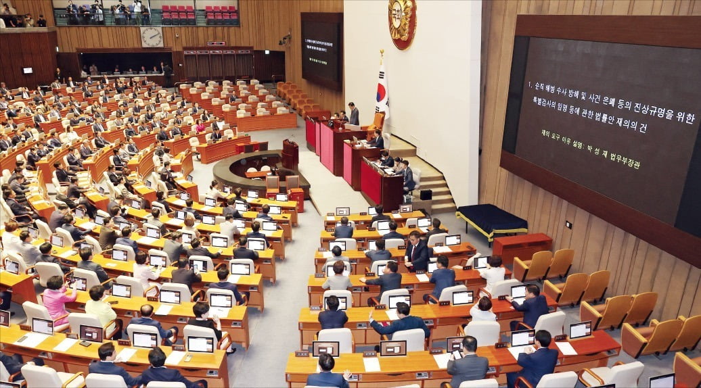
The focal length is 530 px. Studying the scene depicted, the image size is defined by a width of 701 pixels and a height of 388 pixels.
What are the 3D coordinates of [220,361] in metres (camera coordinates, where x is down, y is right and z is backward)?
(2.13, -1.64, -6.71)

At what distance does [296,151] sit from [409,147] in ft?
12.0

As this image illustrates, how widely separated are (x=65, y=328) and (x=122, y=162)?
9.48m

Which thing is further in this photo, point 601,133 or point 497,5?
point 497,5

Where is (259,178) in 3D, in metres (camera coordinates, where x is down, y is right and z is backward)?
(-0.50, -2.97, -17.28)

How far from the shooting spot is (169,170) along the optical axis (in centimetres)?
1545

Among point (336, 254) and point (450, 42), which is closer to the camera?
point (336, 254)

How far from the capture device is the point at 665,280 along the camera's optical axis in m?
8.80

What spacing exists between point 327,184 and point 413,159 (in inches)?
111

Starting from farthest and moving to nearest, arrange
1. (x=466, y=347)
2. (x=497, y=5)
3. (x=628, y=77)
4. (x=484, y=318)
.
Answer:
(x=497, y=5)
(x=628, y=77)
(x=484, y=318)
(x=466, y=347)

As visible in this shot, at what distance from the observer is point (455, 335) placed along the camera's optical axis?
8.24 meters

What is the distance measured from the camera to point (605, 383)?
636 centimetres

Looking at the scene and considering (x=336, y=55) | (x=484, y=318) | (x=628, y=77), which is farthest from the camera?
(x=336, y=55)

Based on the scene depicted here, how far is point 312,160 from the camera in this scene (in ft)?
62.5

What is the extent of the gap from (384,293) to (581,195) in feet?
15.0

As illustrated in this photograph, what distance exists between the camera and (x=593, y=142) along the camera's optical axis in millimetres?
9609

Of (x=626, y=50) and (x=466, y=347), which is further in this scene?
(x=626, y=50)

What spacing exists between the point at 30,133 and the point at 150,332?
48.3 ft

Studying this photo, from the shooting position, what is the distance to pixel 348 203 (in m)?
15.1

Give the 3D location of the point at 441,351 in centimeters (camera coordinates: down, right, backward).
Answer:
(205, 119, -691)

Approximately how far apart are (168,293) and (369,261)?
3815mm

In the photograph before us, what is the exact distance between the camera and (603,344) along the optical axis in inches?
282

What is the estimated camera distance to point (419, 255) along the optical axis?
9625 millimetres
